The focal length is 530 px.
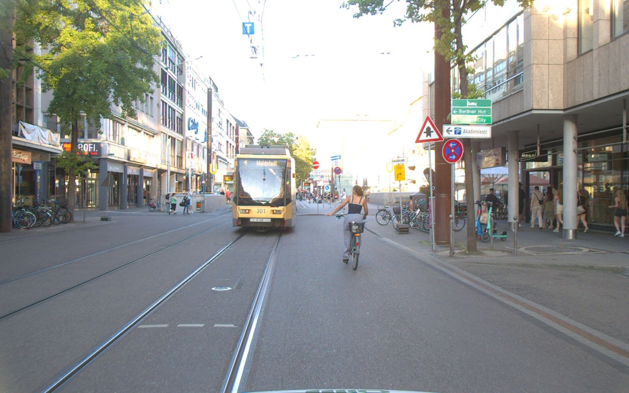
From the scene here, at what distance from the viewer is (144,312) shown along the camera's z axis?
6.95 meters

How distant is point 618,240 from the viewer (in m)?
16.0

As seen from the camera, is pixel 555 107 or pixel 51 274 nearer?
pixel 51 274

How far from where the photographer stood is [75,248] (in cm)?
1472

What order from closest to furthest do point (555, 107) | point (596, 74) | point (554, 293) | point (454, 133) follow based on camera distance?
point (554, 293), point (454, 133), point (596, 74), point (555, 107)

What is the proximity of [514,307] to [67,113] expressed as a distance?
21292 millimetres

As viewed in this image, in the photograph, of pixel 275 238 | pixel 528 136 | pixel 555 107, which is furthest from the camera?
pixel 528 136

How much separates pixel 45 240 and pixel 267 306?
12375mm

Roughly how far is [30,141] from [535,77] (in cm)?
2276

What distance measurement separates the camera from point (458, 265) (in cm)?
1195

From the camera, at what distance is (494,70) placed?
20.3m

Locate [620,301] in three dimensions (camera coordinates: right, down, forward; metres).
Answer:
(4.48, 1.53, 7.88)

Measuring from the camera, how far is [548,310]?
24.3ft

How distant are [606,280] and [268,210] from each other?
39.8ft

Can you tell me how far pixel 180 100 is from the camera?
68.3 meters

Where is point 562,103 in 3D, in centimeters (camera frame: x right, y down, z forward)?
(758, -268, 1649)

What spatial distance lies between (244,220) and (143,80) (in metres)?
10.7

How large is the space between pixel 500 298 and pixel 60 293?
699 centimetres

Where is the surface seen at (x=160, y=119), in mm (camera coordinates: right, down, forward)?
(-16999, -7552, 56349)

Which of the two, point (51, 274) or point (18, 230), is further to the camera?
point (18, 230)

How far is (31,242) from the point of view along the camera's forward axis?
15928mm

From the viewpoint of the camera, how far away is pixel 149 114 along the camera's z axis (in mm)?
53018

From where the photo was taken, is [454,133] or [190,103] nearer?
[454,133]
